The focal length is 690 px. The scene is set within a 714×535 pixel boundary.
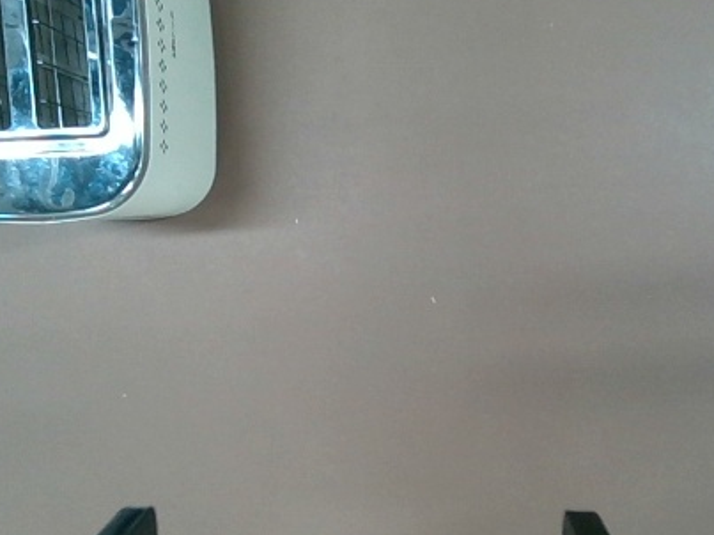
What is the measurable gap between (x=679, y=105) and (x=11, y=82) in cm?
51.3

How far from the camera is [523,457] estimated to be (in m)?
0.615

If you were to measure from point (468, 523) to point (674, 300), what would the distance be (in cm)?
27.7

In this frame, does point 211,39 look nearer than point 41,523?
Yes

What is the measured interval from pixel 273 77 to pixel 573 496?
1.521 feet

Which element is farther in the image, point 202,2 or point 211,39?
point 211,39

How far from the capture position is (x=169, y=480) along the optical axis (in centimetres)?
64.5

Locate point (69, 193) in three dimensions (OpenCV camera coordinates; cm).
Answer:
(-18.2, -4.6, 45.0)

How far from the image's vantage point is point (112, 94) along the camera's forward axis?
1.448ft

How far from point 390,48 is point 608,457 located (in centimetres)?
41.4

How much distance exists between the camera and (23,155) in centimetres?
45.1

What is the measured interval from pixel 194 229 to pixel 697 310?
45.4 centimetres

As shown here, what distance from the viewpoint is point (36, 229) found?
63.6cm

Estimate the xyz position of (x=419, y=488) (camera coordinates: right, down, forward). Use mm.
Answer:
(58, 204, 625)

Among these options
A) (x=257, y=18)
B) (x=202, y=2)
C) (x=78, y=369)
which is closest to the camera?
(x=202, y=2)

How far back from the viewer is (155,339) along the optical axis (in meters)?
0.635

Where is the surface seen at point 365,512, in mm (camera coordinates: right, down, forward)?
(9, 229, 631)

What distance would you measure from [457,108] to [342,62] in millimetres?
107

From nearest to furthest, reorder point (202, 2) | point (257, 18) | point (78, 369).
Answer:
point (202, 2)
point (257, 18)
point (78, 369)

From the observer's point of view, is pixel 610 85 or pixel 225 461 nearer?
pixel 610 85

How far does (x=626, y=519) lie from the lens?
0.611 metres

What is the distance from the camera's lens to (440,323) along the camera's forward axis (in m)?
0.611

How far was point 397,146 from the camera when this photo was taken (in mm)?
602
